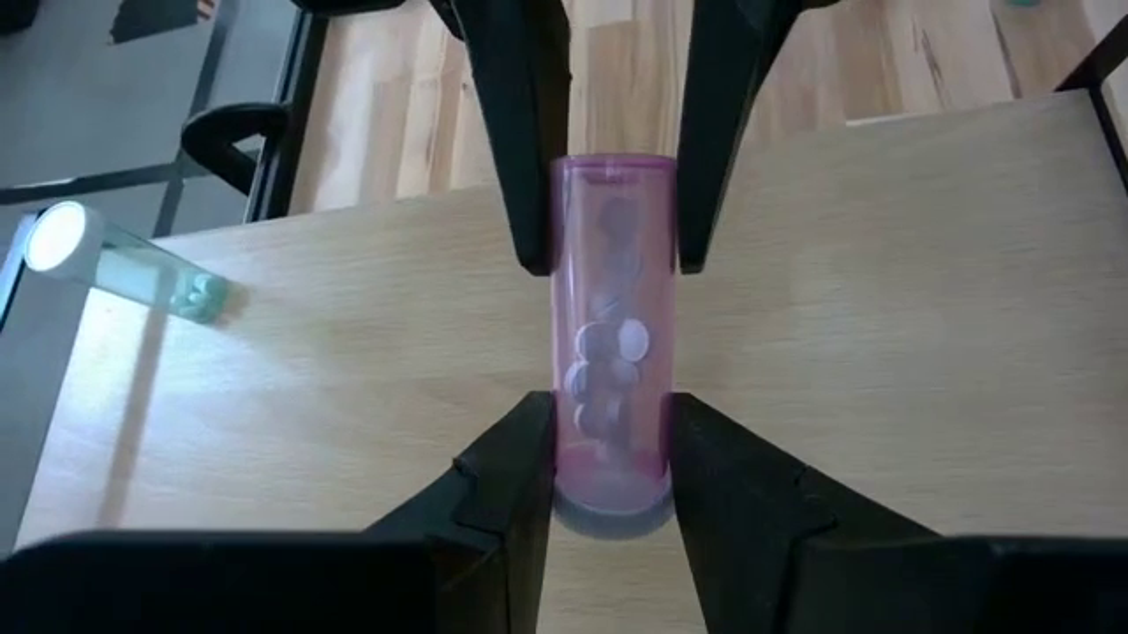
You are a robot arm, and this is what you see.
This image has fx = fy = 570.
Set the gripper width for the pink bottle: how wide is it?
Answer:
2.1 centimeters
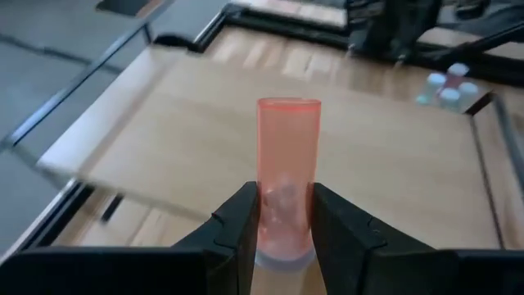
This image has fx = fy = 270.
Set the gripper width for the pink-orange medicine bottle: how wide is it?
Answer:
2.1 centimeters
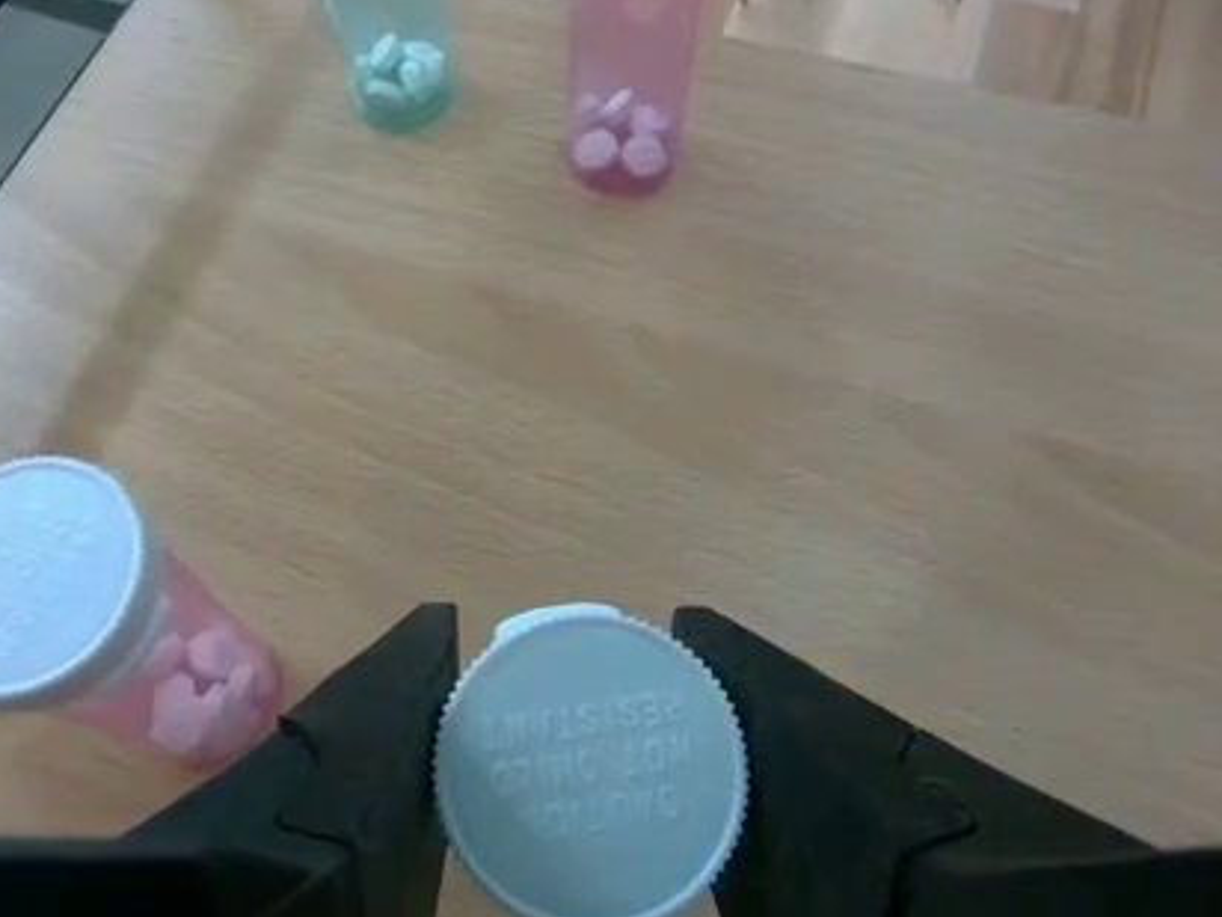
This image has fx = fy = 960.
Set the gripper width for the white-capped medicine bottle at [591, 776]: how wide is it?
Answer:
2.6 centimeters
